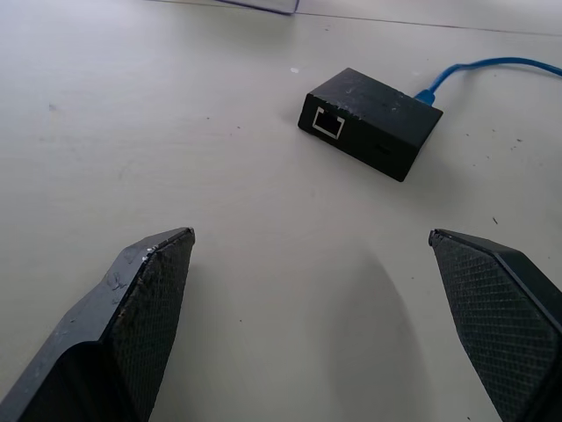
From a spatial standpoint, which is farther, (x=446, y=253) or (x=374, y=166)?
(x=374, y=166)

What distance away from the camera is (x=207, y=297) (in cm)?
9.6

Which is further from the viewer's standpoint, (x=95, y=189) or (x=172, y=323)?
(x=95, y=189)

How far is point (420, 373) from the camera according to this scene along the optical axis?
94 millimetres

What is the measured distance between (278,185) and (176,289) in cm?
5.9

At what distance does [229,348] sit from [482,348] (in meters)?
0.06

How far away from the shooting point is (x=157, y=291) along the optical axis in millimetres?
74

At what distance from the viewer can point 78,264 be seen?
0.304 ft

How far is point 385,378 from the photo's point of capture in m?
0.09

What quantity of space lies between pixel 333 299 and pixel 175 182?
0.07 meters

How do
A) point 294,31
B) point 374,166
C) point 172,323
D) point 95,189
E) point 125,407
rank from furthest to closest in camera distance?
point 294,31
point 374,166
point 95,189
point 172,323
point 125,407

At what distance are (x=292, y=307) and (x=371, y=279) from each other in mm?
29

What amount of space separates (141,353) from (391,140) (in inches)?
4.55

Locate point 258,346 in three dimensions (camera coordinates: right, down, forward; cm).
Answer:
(-0.6, 3.6, 9.1)

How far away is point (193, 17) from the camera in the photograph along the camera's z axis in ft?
0.64

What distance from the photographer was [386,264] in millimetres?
116

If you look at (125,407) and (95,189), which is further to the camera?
(95,189)

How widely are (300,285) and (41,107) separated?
0.372 feet

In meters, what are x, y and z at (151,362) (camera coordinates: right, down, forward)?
(-0.027, 0.031, 0.070)

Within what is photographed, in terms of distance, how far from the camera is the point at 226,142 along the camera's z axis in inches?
5.39

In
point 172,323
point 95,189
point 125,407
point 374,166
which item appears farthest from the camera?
point 374,166

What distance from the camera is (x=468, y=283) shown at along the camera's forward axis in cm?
8.1

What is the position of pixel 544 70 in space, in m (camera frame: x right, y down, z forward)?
(0.207, -0.112, 0.268)
